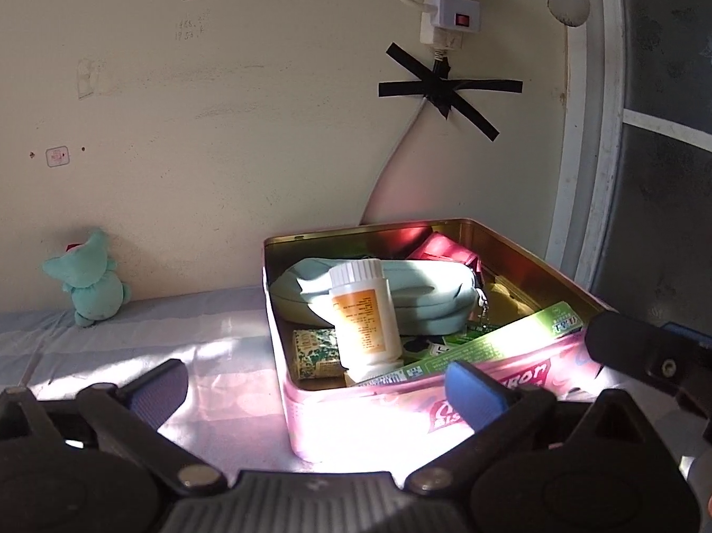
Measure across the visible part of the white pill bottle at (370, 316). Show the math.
Actual span ≈ 4.9 cm
Opposite edges: (333, 325), (394, 312)
Span in pixels = √((394 - 333)² + (325 - 312)²) = 62 px
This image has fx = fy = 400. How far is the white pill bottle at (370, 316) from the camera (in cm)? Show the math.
Depth = focal length · actual span / span in pixels = 400 · 4.9 / 62 = 31.6 cm
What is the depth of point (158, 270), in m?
0.493
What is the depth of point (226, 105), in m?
0.421
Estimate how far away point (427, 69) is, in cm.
44.3
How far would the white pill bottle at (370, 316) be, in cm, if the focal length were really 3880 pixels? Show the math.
Depth = focal length · actual span / span in pixels = 3880 · 4.9 / 62 = 306.6 cm
